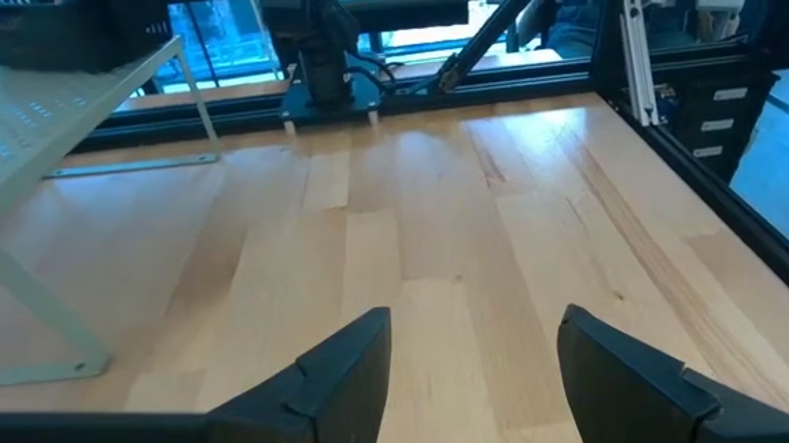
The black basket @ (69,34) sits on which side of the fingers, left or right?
left
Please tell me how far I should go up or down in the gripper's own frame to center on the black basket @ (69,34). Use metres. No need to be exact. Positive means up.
0.10
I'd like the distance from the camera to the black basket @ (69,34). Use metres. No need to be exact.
0.35
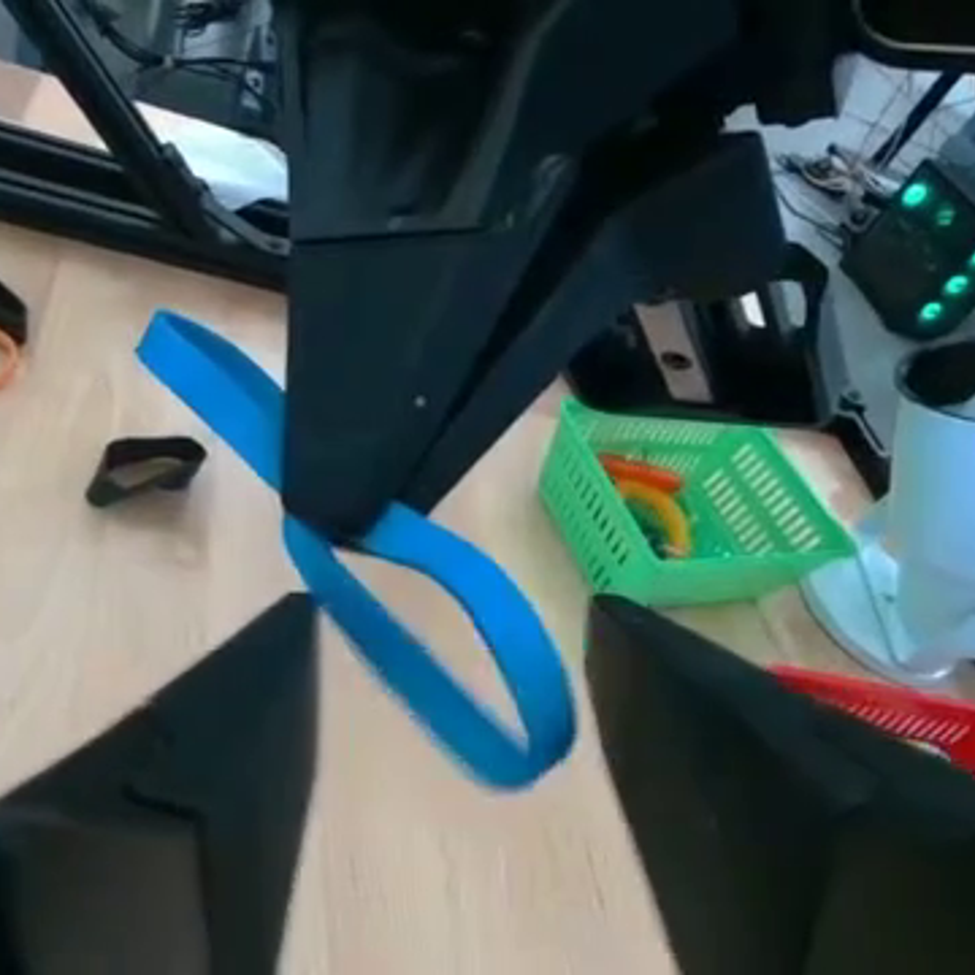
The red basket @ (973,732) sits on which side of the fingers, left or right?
right
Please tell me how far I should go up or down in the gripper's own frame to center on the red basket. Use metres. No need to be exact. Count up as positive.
-0.21
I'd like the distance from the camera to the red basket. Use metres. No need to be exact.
0.43
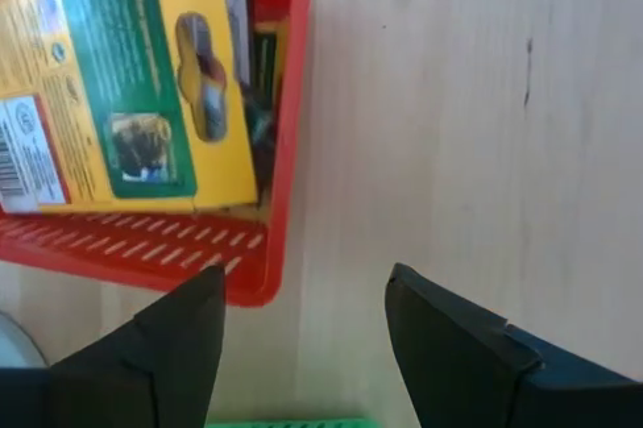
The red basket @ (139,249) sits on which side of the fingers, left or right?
left
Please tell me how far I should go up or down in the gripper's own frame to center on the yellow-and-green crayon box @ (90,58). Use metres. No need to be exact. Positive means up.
0.06
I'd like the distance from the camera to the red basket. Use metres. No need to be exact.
0.15
